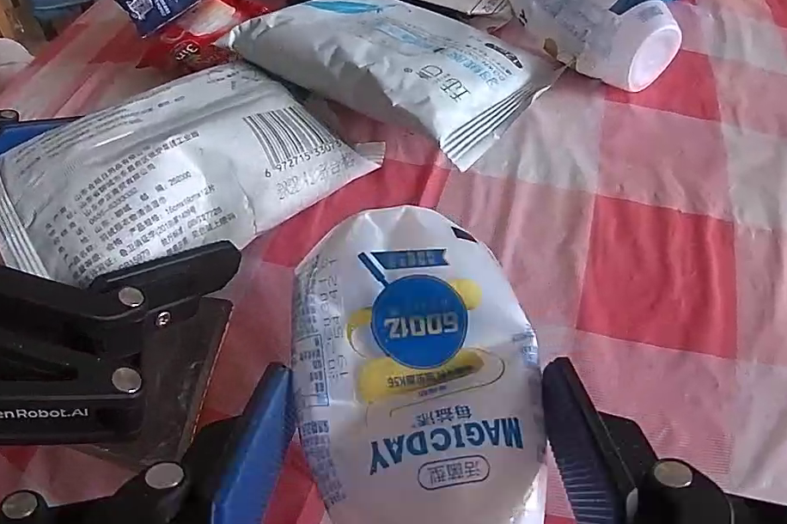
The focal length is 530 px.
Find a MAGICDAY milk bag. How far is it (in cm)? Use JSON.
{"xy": [418, 408], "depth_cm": 10.7}
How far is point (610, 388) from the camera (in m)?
0.145
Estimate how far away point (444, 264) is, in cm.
12.7
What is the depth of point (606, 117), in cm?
21.3
